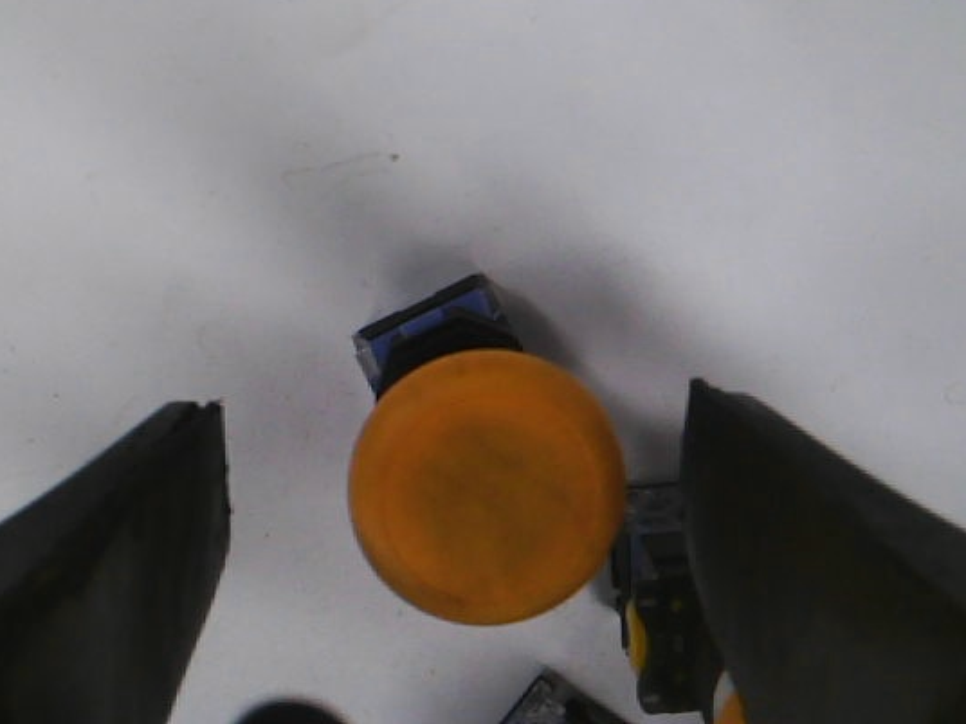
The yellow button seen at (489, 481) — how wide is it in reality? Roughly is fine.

4 centimetres

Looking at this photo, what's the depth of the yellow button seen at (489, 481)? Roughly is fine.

12 centimetres

